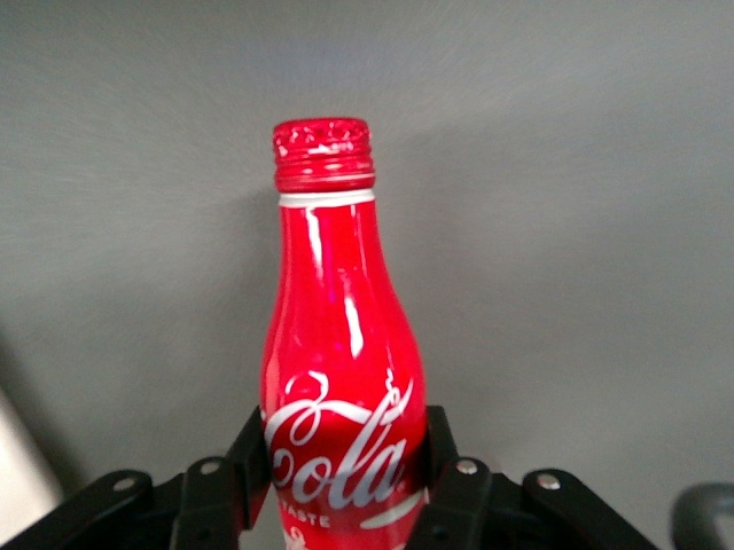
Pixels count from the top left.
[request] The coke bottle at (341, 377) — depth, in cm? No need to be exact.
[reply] 11cm.
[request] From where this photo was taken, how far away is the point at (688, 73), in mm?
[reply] 215mm.
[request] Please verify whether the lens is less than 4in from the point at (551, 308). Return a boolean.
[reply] False
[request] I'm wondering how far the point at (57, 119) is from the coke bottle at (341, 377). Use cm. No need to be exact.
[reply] 17cm.
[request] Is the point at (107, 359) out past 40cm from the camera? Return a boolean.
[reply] False
